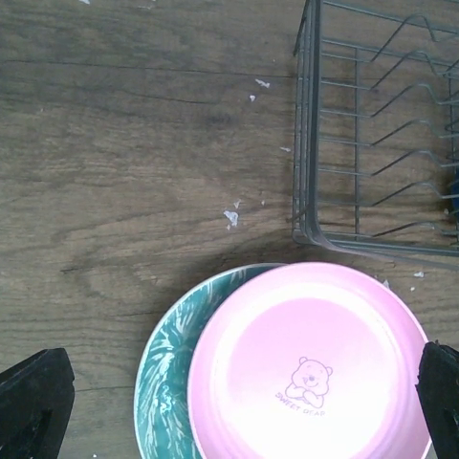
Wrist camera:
What's the along-axis gap between the gripper tips and the teal floral plate at pixel (163,432)? Answer in a sentence. Only counting the approach direction, the teal floral plate at pixel (163,432) is forward of the fingertip plane by 5in.
The dish rack at pixel (405,107) - up or down from the gripper's centerline in the wrist image? Answer in a sentence. From the wrist cam's viewpoint, getting the tool on the dish rack at pixel (405,107) means going up.
Is the dish rack at pixel (405,107) leftward or rightward of the gripper? Answer in a sentence. With the gripper as reference, the dish rack at pixel (405,107) sits to the right.
Determine whether the pink plate at pixel (306,359) is within 6in of the end-effector fingertips. no
Is the teal floral plate at pixel (163,432) further left than the gripper is? yes
